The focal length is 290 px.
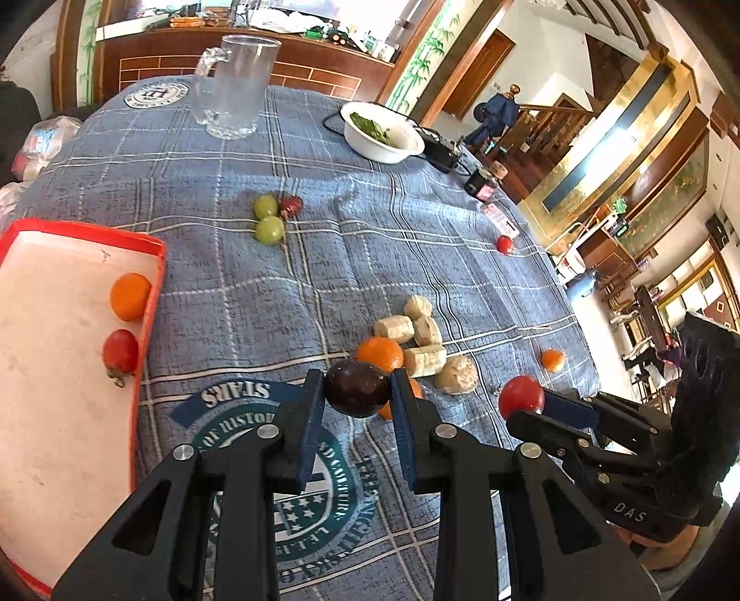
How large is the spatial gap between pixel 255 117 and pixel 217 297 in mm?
289

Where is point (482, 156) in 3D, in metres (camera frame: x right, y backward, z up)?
(1.452, -2.725, 1.686)

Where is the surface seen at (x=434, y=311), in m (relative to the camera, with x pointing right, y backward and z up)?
(0.084, -0.300, -0.008)

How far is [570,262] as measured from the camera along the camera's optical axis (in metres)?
2.023

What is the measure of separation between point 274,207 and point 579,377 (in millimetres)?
508

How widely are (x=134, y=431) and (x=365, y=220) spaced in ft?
1.016

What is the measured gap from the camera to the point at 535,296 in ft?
1.386

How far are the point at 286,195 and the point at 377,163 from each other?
204 millimetres

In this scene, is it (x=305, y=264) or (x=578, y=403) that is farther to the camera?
(x=305, y=264)

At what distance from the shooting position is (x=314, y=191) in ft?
0.999

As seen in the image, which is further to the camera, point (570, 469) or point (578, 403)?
point (578, 403)

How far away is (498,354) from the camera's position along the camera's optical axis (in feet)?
1.003

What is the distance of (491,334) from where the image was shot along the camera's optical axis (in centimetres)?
31.0

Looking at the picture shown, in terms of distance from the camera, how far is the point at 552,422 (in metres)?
0.116

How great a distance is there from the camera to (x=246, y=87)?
0.271 meters

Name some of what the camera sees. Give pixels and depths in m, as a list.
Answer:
- red tray [152,295]: 0.159 m
- dark plum [357,389]: 0.108 m

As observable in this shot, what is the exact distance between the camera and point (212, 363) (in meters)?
0.184

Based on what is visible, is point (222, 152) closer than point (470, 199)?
Yes
